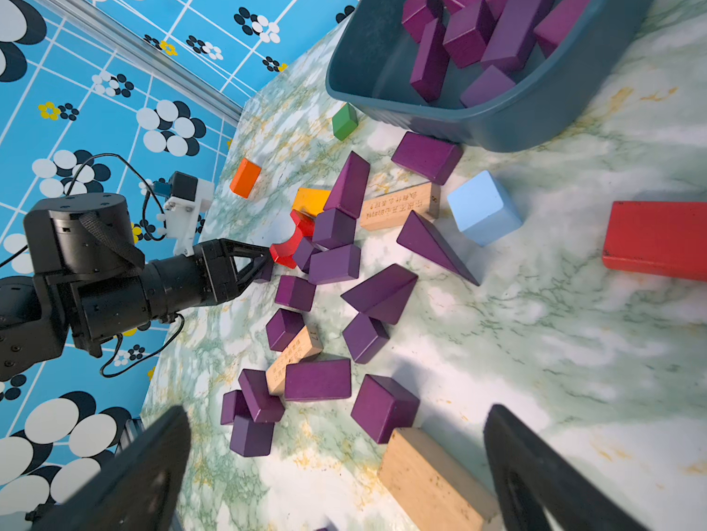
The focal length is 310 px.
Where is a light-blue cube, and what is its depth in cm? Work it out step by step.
Pixel: (486, 216)
Opposite edges: (467, 181), (498, 238)
Apparent size = √((498 − 467)² + (238 − 181)²) = 65 px
True size ≈ 4.0 cm
Distance from the camera = focal length × true size / apparent size = 310 × 4.0 / 65 = 19.1 cm
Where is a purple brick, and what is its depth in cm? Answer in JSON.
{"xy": [387, 405], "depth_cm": 19.6}
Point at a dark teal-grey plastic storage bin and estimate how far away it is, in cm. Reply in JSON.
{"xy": [514, 122], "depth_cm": 18.0}
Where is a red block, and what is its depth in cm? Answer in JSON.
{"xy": [676, 239], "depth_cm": 13.7}
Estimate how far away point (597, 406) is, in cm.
14.9
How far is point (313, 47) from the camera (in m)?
0.556
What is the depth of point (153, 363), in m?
0.681
